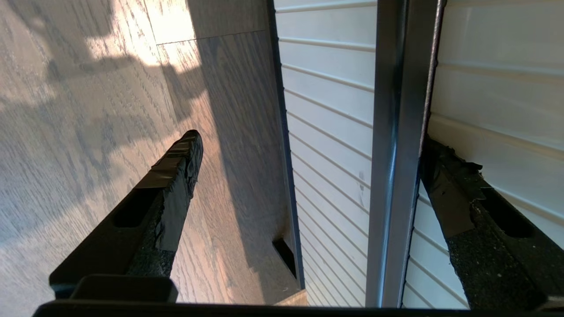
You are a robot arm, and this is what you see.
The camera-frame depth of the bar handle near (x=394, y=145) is 0.13m.
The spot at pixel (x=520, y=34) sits 0.08m from the camera.
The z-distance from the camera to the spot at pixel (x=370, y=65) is 0.14m.
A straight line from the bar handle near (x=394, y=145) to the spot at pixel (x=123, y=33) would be 0.29m long.
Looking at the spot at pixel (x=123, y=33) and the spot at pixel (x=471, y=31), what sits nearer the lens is the spot at pixel (x=471, y=31).
